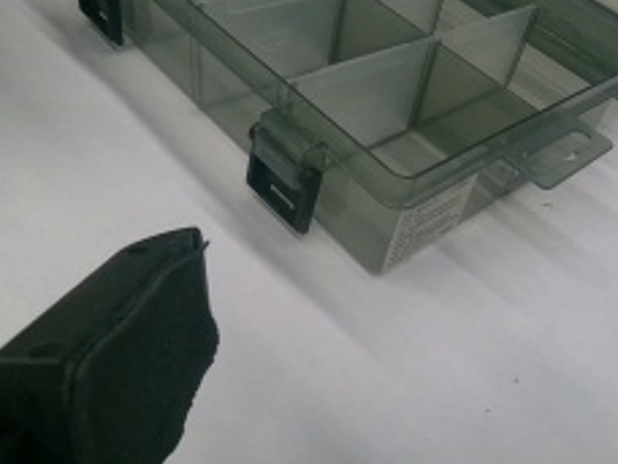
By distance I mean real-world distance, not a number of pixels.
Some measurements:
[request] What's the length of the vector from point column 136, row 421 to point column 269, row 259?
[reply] 10.9 centimeters
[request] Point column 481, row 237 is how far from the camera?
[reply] 19.6 centimeters
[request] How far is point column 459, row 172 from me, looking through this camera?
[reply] 16.0 centimeters
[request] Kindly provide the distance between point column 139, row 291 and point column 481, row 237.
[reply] 14.4 centimeters
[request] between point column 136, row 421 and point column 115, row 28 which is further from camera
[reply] point column 115, row 28
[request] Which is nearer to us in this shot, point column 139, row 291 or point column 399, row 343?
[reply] point column 139, row 291
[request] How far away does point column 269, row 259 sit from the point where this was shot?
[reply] 18.1 centimeters
